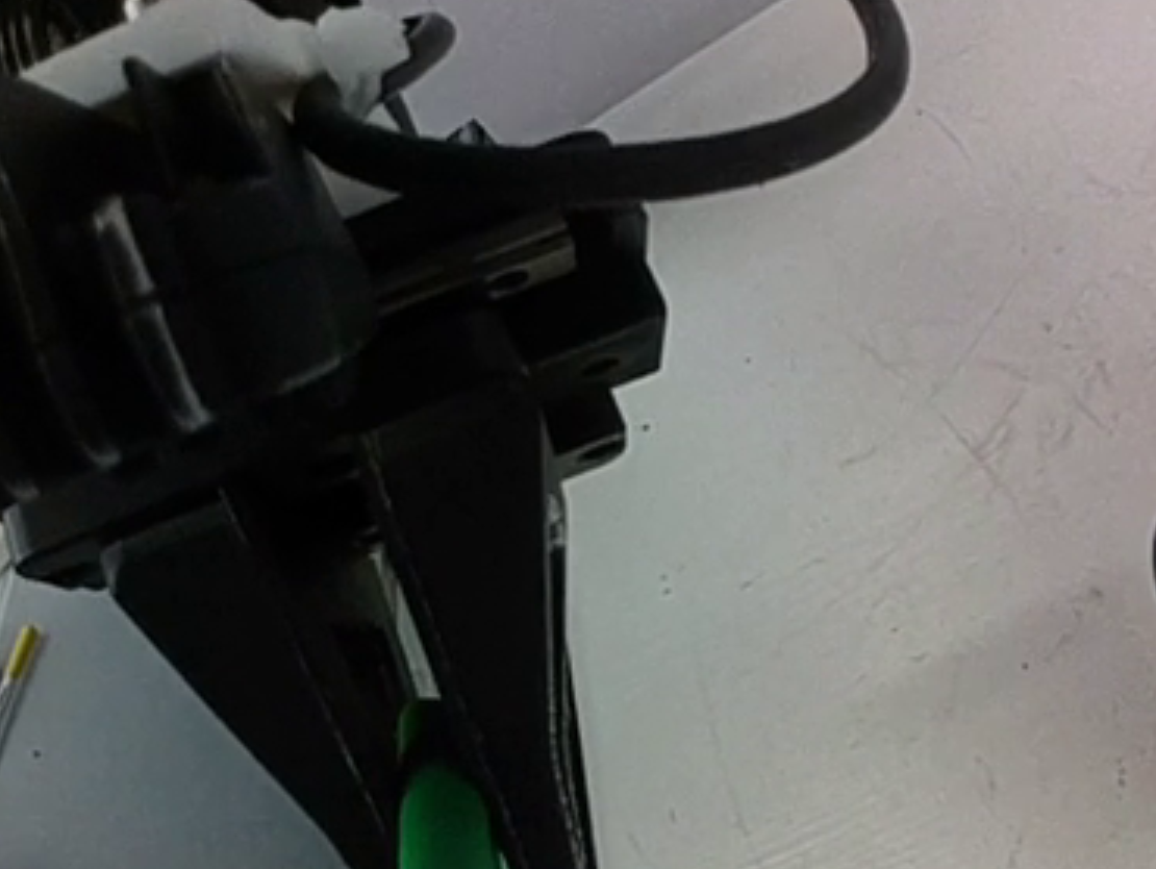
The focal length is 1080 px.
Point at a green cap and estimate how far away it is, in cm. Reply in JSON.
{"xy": [448, 829], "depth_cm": 12.0}
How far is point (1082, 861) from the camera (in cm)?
26.5
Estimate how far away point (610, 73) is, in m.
0.66
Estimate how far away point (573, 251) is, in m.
0.14
